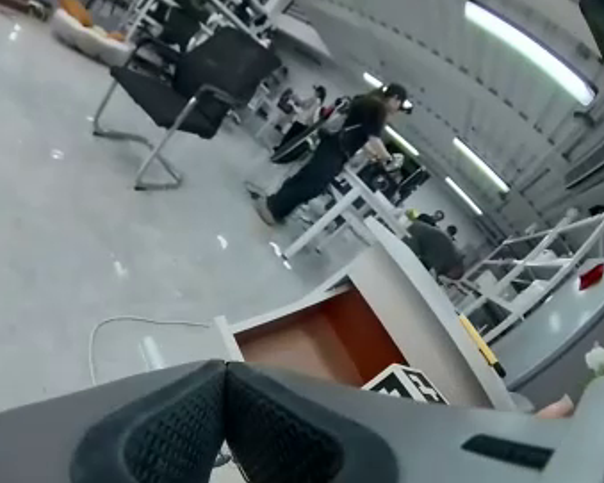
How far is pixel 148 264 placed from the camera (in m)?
0.931

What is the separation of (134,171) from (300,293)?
130.2 cm

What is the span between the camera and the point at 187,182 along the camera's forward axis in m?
1.661

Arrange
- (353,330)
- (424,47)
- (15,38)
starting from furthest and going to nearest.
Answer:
(424,47) > (15,38) > (353,330)

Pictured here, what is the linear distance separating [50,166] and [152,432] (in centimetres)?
126.6

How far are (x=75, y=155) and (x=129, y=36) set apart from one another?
114.21 inches

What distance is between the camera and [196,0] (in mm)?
2720

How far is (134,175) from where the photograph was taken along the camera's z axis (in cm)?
122.5

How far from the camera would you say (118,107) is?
157.1 cm

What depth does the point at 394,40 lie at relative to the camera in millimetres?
3674

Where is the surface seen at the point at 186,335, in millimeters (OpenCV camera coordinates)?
(-388, 339, 855)

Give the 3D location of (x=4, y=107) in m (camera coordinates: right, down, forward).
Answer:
(-1.361, -0.658, 0.689)

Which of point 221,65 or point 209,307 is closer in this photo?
point 209,307

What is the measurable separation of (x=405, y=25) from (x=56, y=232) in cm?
452.4

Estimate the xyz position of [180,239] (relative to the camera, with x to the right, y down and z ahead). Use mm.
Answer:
(-573, -6, 1200)

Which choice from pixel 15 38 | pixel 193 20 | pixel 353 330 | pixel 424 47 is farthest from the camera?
pixel 424 47

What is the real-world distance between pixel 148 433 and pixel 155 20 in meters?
4.457

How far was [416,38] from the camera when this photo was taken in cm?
330.9

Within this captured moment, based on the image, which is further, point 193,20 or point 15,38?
point 193,20

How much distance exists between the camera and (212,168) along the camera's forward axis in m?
2.190

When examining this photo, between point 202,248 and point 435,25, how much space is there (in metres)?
3.752

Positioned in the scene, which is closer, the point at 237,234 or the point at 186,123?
the point at 186,123

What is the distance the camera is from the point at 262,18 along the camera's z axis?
349.3 centimetres
